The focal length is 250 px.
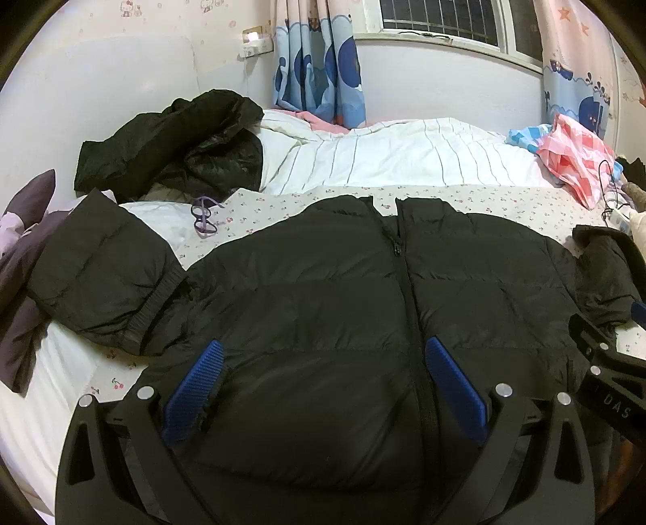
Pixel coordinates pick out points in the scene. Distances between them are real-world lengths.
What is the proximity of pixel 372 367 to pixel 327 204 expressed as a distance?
0.274m

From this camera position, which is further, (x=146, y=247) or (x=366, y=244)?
(x=366, y=244)

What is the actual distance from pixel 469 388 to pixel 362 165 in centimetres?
59.6

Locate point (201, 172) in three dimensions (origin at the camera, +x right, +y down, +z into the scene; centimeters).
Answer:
(-27.7, -22.5, 48.6)

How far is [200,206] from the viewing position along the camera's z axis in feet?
1.597

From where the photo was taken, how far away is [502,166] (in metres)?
0.529

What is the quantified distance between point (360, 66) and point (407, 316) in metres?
0.980

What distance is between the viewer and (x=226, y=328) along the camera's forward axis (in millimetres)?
205

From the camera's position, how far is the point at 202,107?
410 mm

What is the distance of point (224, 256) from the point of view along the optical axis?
0.999ft

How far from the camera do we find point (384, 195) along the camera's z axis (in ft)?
1.598

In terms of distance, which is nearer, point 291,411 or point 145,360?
point 291,411

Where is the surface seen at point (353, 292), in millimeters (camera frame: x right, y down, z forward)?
(29, 21, 242)

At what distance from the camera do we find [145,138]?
0.380 meters

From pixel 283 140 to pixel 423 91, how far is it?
0.631 meters

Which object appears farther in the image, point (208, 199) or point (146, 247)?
point (208, 199)

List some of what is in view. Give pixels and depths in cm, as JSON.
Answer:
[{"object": "bed", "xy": [505, 206], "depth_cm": 41.3}]

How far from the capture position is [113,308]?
0.173 m
